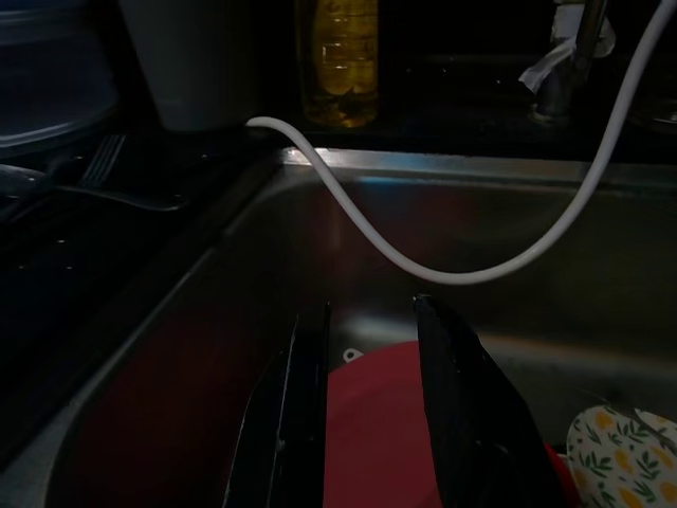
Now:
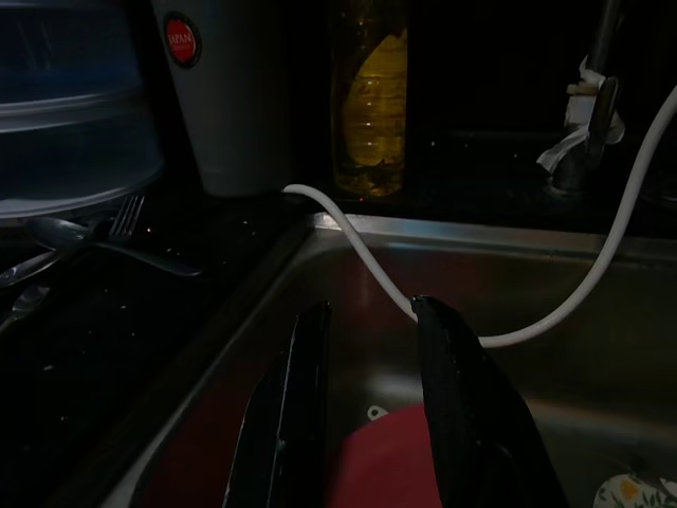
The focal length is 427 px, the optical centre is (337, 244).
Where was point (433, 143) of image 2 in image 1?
[408, 69]
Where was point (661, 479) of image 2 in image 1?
[635, 410]
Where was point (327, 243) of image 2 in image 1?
[296, 179]
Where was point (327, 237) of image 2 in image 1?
[296, 173]
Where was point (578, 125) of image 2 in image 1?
[564, 39]
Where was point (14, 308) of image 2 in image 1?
out of view
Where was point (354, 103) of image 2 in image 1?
[323, 23]
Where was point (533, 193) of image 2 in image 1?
[515, 120]
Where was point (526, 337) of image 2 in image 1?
[505, 271]
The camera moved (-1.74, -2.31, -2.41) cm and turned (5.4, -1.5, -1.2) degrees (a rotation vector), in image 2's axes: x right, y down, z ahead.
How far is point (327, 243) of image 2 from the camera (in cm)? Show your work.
In image 1: (296, 179)
Lens distortion: small
Without the rotation = (296, 179) rotated by (-5.4, 1.5, 1.2) degrees = (309, 219)
Disparity in y = 219 - 243 = -24 px
Pixels from centre = 219 - 244 = -25 px
Depth = (focal length * move down - pixels from centre * move ahead) / disparity = (427 * (-2.31) - (-25) * (-2.41)) / (-24) = (-986.37 - 60.25) / (-24) = -1046.62 / (-24) = 43.6 cm
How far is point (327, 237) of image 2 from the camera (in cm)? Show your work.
In image 1: (296, 173)
Lens distortion: small
Without the rotation = (296, 173) rotated by (-5.4, 1.5, 1.2) degrees = (309, 213)
Disparity in y = 213 - 237 = -24 px
Pixels from centre = 213 - 244 = -31 px
Depth = (focal length * move down - pixels from centre * move ahead) / disparity = (427 * (-2.31) - (-31) * (-2.41)) / (-24) = (-986.37 - 74.71) / (-24) = -1061.08 / (-24) = 44.2 cm
